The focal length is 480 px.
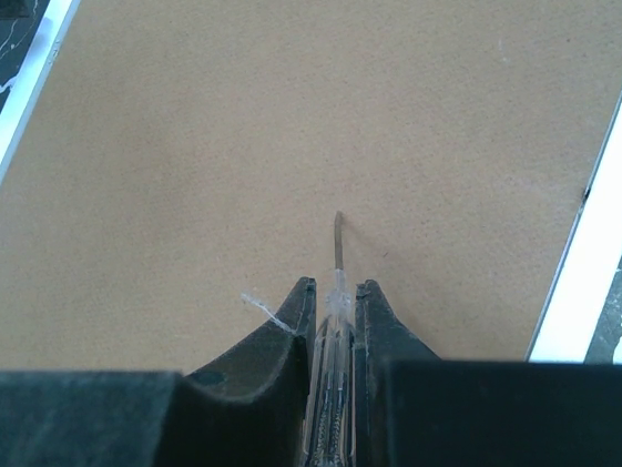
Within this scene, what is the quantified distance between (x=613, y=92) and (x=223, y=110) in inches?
7.15

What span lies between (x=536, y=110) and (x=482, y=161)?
3.0 centimetres

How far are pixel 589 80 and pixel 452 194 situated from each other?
72mm

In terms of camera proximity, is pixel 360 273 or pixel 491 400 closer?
pixel 491 400

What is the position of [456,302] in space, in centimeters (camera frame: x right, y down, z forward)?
(6.0, 2.8, 19.1)

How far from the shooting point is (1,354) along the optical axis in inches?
11.12

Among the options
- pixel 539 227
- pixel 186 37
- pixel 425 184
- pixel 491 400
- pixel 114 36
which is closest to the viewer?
pixel 491 400

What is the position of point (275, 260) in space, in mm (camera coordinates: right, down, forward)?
(-16, 12, 227)

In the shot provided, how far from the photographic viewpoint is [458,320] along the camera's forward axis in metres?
0.19

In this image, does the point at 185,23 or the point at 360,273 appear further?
the point at 185,23

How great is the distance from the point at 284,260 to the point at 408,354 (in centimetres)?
14.5

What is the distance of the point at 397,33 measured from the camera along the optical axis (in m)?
0.22

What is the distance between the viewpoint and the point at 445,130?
20.5cm

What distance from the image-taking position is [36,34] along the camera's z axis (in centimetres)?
31.8

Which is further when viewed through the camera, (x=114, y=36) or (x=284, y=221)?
(x=114, y=36)

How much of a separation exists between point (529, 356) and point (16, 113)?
0.32m

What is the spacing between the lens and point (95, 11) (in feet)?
0.99

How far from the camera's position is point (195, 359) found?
235mm

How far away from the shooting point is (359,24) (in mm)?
231

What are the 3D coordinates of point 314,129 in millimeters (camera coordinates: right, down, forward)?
(2, -50, 231)

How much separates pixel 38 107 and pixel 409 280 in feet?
0.82

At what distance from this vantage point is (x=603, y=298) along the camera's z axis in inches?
6.65

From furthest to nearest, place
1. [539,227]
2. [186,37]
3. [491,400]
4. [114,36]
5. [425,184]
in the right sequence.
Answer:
1. [114,36]
2. [186,37]
3. [425,184]
4. [539,227]
5. [491,400]
